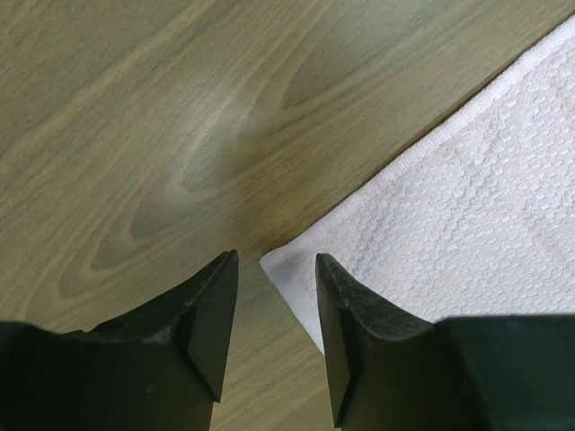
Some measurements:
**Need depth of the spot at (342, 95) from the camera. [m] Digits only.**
0.15

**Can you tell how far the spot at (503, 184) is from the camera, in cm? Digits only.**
16

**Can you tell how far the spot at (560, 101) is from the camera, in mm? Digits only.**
151

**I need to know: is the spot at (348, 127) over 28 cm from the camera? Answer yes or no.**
No.

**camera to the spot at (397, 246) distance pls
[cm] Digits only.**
17

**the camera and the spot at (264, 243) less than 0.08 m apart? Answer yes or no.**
No.

